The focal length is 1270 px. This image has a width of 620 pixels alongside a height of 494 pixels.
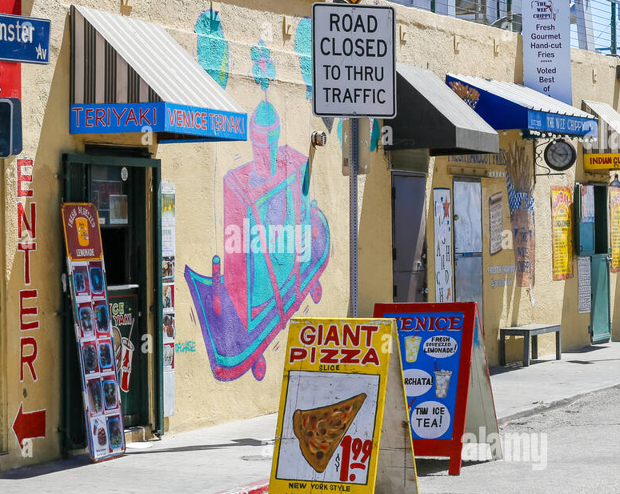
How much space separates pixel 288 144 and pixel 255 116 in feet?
2.32

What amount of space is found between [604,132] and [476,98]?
4510 mm

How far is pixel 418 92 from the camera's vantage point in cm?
1548

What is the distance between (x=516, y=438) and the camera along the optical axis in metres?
12.3

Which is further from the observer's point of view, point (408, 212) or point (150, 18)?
point (408, 212)

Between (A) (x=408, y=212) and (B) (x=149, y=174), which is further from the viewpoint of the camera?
(A) (x=408, y=212)

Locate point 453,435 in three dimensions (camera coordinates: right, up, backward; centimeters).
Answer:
(118, -155, -1051)

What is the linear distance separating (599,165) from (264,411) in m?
9.74

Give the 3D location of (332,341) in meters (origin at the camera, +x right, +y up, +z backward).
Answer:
(0.15, -0.62, -8.38)

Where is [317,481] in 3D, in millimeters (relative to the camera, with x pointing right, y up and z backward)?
(46, -1496, -8098)

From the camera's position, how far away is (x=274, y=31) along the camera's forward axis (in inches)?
550

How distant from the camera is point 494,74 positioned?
18931mm

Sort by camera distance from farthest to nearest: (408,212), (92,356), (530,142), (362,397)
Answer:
(530,142) > (408,212) > (92,356) > (362,397)

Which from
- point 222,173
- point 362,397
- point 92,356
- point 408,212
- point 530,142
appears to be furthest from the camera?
point 530,142

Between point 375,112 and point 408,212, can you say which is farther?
point 408,212

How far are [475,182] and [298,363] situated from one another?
10.1 metres

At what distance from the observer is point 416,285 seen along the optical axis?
16422 mm

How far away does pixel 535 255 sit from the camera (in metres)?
19.6

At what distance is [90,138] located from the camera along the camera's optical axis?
11.3m

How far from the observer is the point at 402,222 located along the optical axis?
16263 millimetres

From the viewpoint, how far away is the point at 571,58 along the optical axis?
2079 centimetres

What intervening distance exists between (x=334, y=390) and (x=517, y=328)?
10476 millimetres

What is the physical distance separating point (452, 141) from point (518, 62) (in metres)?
5.02
